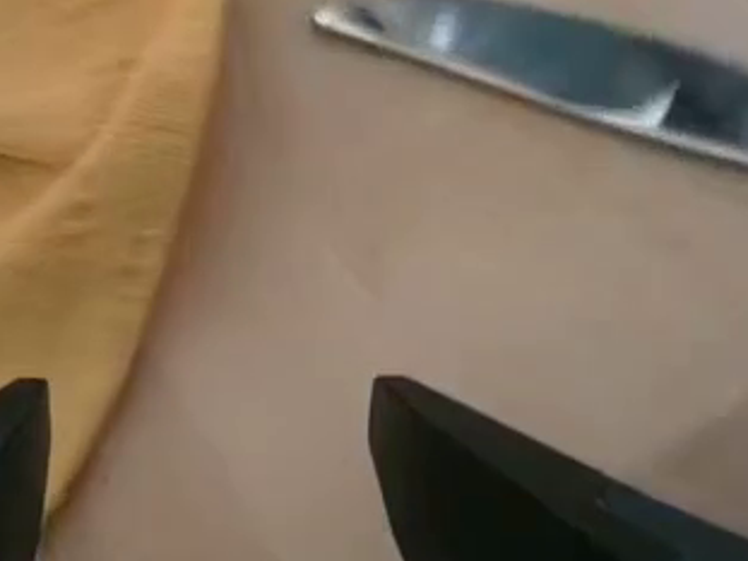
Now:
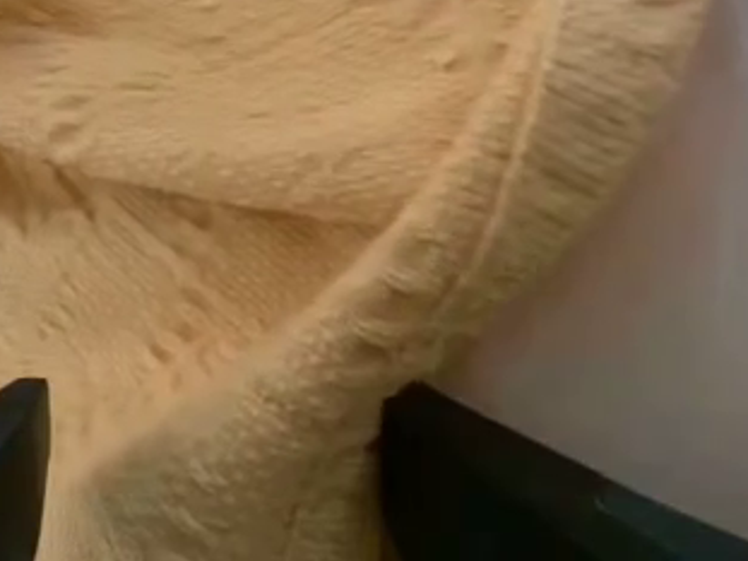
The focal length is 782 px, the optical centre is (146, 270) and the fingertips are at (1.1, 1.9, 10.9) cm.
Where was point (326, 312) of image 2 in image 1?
[39, 215]
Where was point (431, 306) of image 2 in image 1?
[107, 213]
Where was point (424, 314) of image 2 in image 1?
[102, 217]
